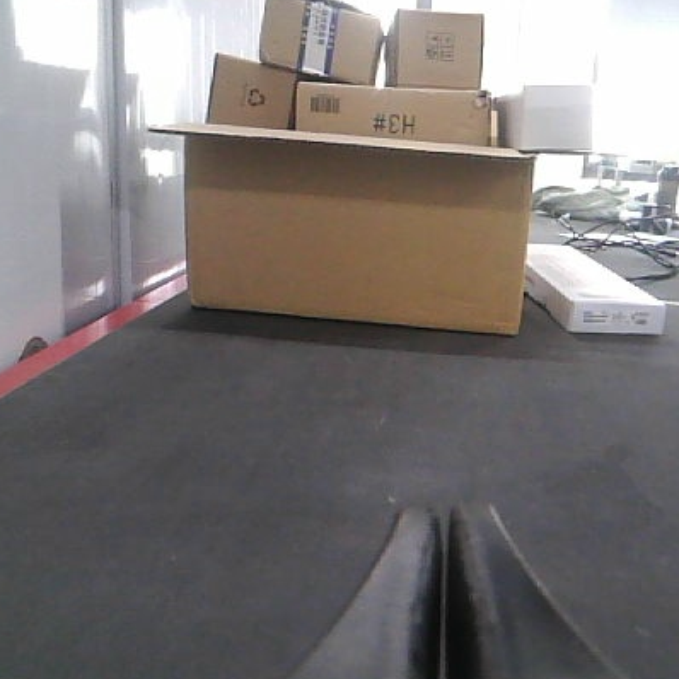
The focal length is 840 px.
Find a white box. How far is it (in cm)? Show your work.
Location: (541, 118)
Endpoints: (544, 86), (544, 150)
Size in pixels = 150 - 86 = 64 px
Actual size ~ 7.3 cm
Distance from the camera = focal length * actual size / size in pixels = 840 * 7.3 / 64 = 95.8 cm
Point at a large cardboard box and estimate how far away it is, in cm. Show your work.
Location: (340, 227)
Endpoints: (186, 214), (526, 243)
Size in pixels = sqrt((526 - 186)**2 + (243 - 214)**2) = 341 px
Actual size ~ 44.1 cm
Distance from the camera = focal length * actual size / size in pixels = 840 * 44.1 / 341 = 108.6 cm
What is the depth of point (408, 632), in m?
0.083
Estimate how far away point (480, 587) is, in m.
0.091
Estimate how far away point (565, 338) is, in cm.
113.7
